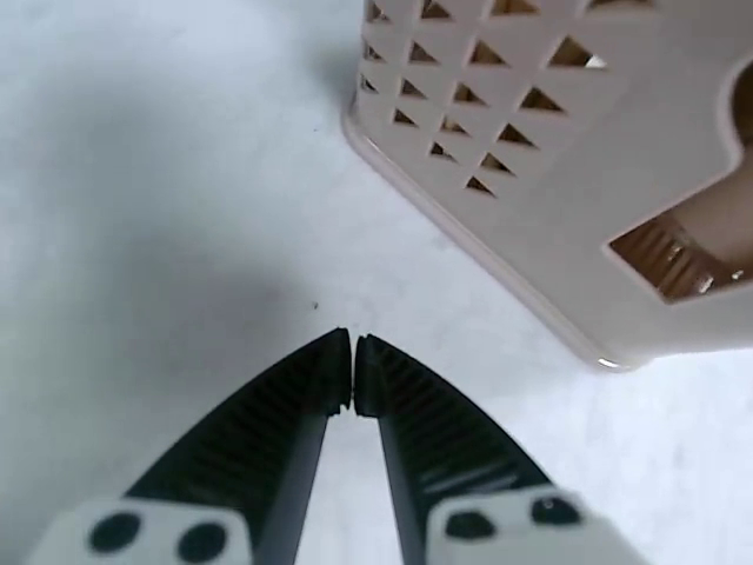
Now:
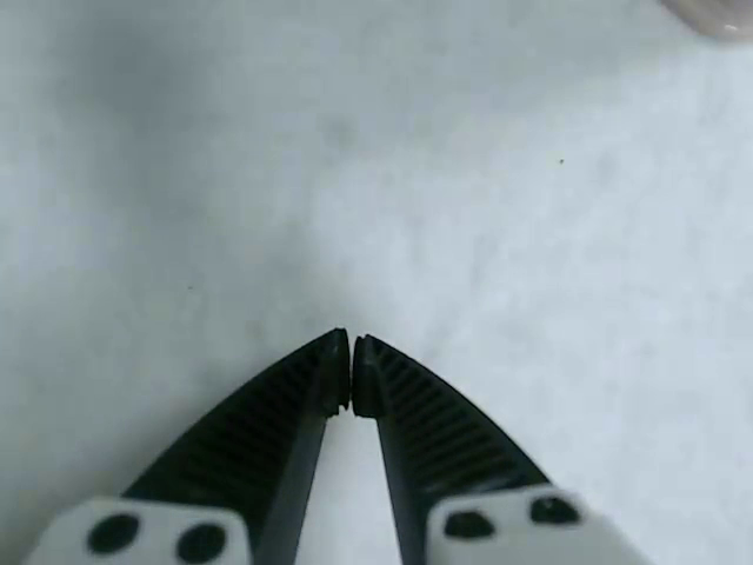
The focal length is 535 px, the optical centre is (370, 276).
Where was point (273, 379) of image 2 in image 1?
on the gripper
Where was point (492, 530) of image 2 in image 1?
on the gripper
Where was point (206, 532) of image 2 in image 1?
on the gripper
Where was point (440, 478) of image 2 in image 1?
on the gripper
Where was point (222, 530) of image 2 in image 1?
on the gripper
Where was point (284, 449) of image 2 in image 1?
on the gripper
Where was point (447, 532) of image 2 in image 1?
on the gripper
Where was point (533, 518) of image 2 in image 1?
on the gripper
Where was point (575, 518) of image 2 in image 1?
on the gripper
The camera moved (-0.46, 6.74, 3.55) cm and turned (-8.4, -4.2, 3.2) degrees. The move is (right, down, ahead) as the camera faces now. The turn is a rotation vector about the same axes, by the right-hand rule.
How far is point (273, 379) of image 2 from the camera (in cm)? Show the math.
Same point in image 1: it moves with the camera, so can't triangulate
Depth ≈ 11.4 cm
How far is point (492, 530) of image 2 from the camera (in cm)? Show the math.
Same point in image 1: it moves with the camera, so can't triangulate
Depth ≈ 7.6 cm
